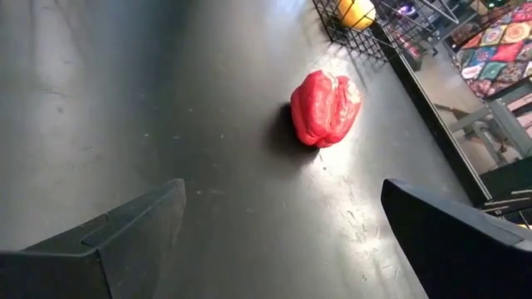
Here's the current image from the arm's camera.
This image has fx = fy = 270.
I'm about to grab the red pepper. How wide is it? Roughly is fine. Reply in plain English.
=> The red pepper: about 0.07 metres.
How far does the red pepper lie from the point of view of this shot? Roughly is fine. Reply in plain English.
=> Estimated at 0.27 metres.
